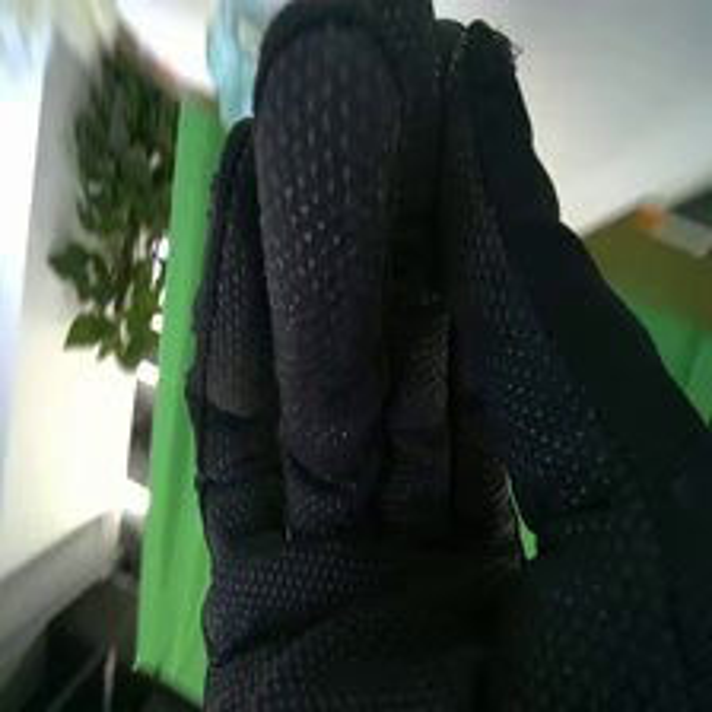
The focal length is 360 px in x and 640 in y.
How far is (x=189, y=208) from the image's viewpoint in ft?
4.009

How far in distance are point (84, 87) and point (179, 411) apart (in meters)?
2.102

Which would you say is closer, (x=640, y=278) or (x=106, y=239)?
(x=640, y=278)

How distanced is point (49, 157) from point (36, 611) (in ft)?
6.079

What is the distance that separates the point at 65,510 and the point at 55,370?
0.670 m

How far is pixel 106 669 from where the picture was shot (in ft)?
8.798

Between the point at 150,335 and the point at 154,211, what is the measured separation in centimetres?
53.7

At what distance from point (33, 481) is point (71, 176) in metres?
1.236

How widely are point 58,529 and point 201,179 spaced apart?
2583mm

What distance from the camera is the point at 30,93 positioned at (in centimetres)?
221.1

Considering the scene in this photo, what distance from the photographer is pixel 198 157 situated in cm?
120.7

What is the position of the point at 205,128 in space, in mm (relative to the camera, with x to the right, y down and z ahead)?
(-519, -425, 1200)

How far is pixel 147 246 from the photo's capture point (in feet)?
8.883

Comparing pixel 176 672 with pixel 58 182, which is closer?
pixel 176 672

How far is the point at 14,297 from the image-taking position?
7.409 ft

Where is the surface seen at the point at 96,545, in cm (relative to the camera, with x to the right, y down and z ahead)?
(-227.7, 93.3, 308.3)

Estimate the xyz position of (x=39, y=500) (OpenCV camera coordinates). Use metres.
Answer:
(-2.309, 0.596, 2.569)

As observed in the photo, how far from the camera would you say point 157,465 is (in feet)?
4.292

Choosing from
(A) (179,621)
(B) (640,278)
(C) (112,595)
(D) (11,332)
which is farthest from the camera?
(C) (112,595)

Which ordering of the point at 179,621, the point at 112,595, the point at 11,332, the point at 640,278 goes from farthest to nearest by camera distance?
1. the point at 112,595
2. the point at 11,332
3. the point at 179,621
4. the point at 640,278

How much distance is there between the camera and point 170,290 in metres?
1.249

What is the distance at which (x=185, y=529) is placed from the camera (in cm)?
131.9
